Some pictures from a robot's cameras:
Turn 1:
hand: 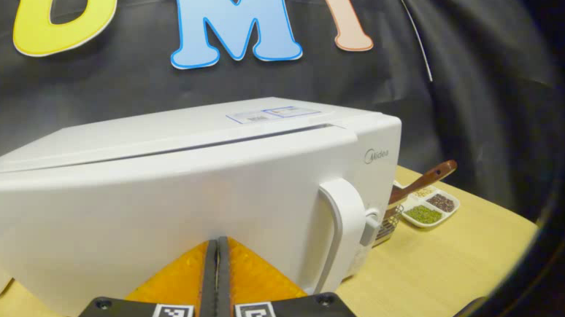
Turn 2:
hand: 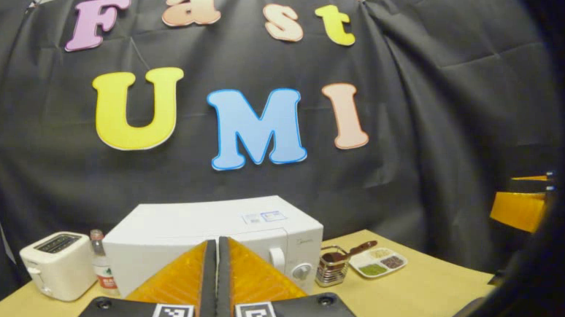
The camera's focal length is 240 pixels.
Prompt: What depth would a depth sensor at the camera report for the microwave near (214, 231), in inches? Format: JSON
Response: {"estimate_in": 16.5}

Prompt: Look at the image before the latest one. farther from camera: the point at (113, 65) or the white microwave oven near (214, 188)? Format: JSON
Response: {"estimate": "point at (113, 65)"}

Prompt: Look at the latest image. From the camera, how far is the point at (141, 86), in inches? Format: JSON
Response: {"estimate_in": 26.9}

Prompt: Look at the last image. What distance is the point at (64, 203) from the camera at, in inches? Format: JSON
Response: {"estimate_in": 20.8}

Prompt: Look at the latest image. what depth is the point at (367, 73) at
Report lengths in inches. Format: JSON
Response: {"estimate_in": 42.3}

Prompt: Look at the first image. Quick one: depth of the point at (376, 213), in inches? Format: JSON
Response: {"estimate_in": 9.2}

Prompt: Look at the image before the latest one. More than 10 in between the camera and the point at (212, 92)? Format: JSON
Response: {"estimate": true}

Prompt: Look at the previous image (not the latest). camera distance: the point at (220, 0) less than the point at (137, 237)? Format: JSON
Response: {"estimate": false}

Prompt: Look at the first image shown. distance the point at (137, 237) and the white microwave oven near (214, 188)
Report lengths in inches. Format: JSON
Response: {"estimate_in": 2.5}

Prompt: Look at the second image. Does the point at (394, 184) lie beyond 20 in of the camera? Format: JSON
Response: {"estimate": true}

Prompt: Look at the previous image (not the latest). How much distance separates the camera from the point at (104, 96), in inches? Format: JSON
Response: {"estimate_in": 14.6}

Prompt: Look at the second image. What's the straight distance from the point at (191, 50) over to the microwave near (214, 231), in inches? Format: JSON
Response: {"estimate_in": 29.8}

